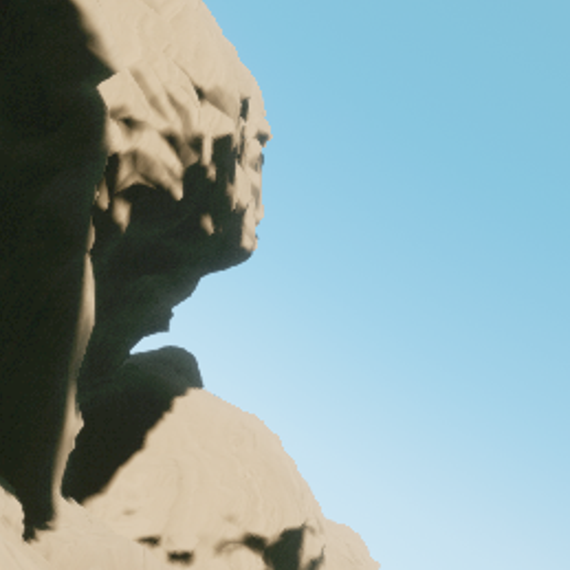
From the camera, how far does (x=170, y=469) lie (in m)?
40.4

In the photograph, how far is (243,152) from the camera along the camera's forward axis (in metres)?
55.7

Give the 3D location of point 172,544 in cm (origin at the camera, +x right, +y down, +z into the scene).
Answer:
(-593, 1268, 3880)

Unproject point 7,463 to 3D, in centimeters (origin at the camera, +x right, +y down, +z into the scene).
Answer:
(-1113, 676, 2923)

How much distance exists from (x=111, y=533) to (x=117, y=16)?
26145mm

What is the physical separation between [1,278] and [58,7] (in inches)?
436

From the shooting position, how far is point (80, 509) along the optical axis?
3464 cm

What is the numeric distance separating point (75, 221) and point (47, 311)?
411 centimetres

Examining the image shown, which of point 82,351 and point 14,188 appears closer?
point 14,188

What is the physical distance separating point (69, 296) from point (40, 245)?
3.32 metres

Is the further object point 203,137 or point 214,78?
point 214,78

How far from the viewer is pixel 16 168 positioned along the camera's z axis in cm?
2588

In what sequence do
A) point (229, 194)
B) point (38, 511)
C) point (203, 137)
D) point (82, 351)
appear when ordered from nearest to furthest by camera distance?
point (38, 511), point (82, 351), point (203, 137), point (229, 194)

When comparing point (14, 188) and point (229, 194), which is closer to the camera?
point (14, 188)

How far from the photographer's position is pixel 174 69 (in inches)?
1516

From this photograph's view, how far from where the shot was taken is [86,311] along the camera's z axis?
105ft

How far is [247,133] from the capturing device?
5727 cm

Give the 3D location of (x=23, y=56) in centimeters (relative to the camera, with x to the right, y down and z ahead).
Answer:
(-931, -808, 2328)

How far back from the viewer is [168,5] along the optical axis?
4376cm

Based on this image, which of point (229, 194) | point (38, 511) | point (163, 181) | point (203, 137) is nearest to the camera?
point (38, 511)

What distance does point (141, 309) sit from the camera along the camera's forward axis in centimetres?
4988

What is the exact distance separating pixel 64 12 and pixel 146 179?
1393 cm

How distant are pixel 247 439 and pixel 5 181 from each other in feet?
85.1
